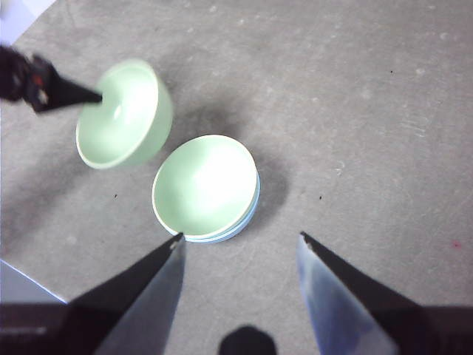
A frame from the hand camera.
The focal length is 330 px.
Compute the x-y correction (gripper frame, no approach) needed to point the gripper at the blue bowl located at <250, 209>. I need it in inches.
0.4 right, 4.2 down

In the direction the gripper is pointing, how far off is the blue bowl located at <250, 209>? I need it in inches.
9.4

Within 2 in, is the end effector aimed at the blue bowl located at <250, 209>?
Nope.

